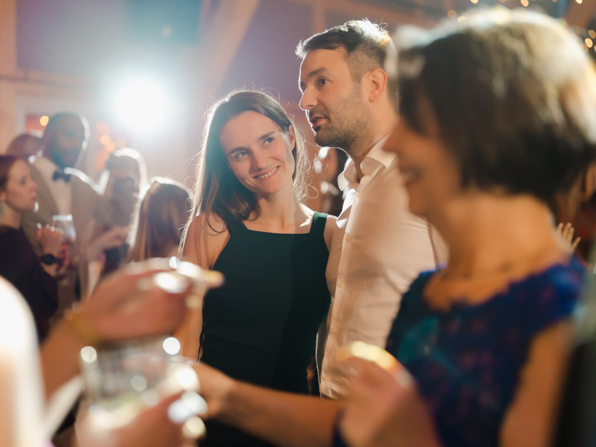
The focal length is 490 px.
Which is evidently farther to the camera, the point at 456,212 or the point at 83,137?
the point at 83,137

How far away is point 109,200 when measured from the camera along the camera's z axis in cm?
401

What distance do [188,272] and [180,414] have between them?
18 cm

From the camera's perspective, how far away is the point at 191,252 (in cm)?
179

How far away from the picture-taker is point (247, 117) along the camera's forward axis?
186cm

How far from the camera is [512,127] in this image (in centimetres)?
65

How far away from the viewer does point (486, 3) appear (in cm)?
382

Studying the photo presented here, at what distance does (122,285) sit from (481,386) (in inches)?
19.9

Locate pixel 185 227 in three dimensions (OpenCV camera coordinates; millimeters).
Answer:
(-465, 16, 2044)

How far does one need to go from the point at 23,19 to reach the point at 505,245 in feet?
23.0

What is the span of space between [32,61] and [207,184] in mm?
5410

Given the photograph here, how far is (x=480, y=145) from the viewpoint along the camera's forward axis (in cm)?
67

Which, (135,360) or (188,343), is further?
(188,343)

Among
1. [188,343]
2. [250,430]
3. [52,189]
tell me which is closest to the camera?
[250,430]

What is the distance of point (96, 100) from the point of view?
21.0ft

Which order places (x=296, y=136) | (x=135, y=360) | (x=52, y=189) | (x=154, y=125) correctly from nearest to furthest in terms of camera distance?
(x=135, y=360) < (x=296, y=136) < (x=52, y=189) < (x=154, y=125)

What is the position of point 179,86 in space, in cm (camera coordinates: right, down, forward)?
(-167, -193, 695)

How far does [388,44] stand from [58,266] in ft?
6.97

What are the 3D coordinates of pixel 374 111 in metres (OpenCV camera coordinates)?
(0.29, -0.42, 1.85)

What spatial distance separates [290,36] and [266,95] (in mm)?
4855

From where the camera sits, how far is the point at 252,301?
1.70 metres

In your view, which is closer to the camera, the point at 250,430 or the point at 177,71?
the point at 250,430

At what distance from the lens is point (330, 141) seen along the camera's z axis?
6.19 ft
